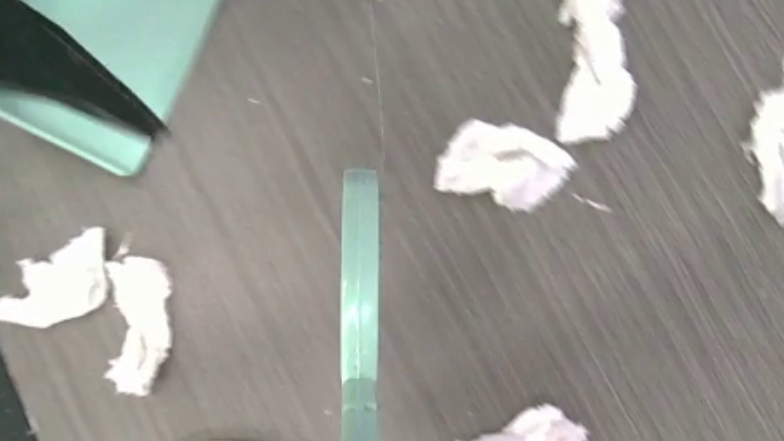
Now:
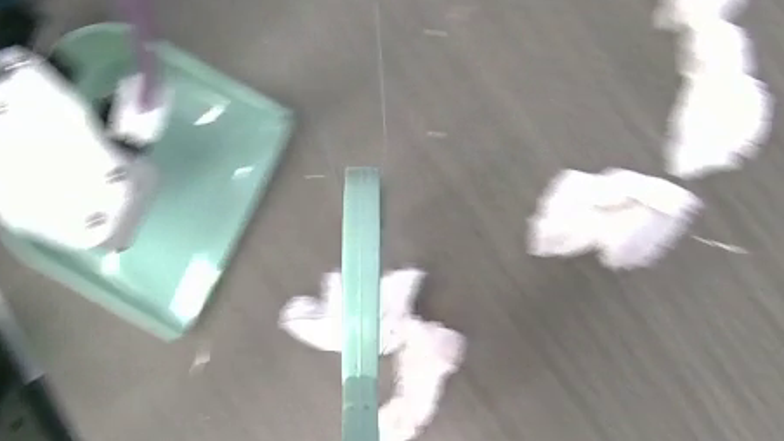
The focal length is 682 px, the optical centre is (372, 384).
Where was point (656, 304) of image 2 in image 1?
[534, 245]
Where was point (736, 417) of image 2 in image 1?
[591, 347]
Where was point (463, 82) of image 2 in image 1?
[394, 40]
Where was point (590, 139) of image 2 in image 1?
[494, 102]
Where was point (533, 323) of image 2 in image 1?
[429, 250]
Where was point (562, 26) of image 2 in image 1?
[481, 8]
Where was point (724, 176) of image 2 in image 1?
[596, 144]
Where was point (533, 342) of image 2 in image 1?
[427, 266]
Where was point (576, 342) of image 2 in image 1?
[464, 270]
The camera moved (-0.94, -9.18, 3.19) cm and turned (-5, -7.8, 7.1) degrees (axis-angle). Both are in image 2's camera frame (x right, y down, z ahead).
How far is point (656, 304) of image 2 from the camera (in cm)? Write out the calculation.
In image 1: (534, 245)
Lens distortion: small
Corrected for the turn = (534, 245) rotated by (5, 7.8, -7.1) degrees = (617, 148)
Parallax in y = 148 - 304 = -156 px
Pixels from centre = 148 - 384 = -236 px
Depth = (focal length × move down - pixels from centre × move ahead) / parallax = (682 × (-9.18) - (-236) × 3.19) / (-156) = (-6260.76 - (-752.84)) / (-156) = -5507.92 / (-156) = 35.3 cm
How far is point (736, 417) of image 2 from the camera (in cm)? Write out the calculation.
In image 1: (591, 347)
Lens distortion: small
Corrected for the turn = (591, 347) rotated by (5, 7.8, -7.1) degrees = (691, 248)
Parallax in y = 248 - 417 = -169 px
Pixels from centre = 248 - 384 = -136 px
Depth = (focal length × move down - pixels from centre × move ahead) / parallax = (682 × (-9.18) - (-136) × 3.19) / (-169) = (-6260.76 - (-433.84)) / (-169) = -5826.92 / (-169) = 34.5 cm
